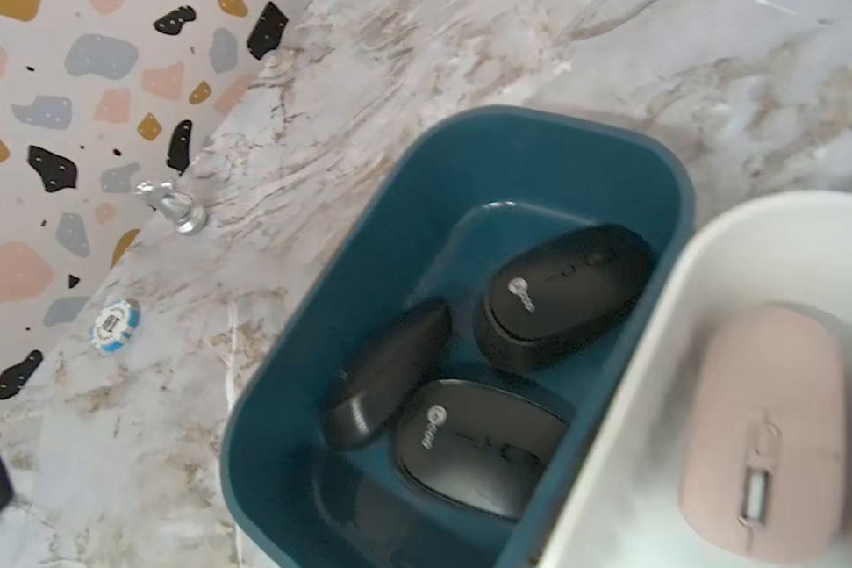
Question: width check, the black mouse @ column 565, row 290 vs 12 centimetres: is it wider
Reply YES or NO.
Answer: NO

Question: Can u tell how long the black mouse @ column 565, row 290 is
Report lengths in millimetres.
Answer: Looks like 100 millimetres.

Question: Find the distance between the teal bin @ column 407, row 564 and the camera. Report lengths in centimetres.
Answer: I'd say 29.5 centimetres.

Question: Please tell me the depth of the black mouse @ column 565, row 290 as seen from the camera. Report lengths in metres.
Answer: The camera is 0.301 metres from the black mouse @ column 565, row 290.

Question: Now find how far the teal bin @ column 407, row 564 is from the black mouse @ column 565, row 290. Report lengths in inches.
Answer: 6.0 inches or so.

